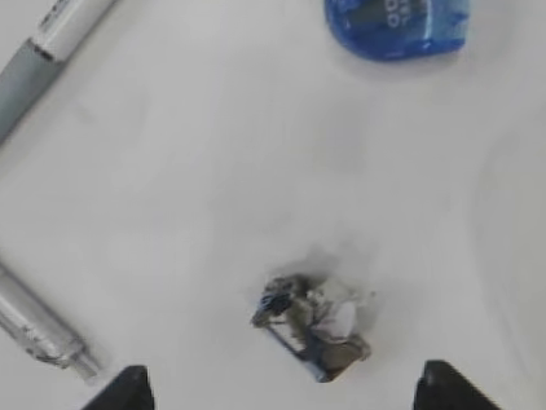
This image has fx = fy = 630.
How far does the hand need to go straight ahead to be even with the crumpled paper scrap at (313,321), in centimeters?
7.1 centimeters
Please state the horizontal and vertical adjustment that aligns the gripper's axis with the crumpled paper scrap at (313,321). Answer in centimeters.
1.2 centimeters right, then 2.9 centimeters down
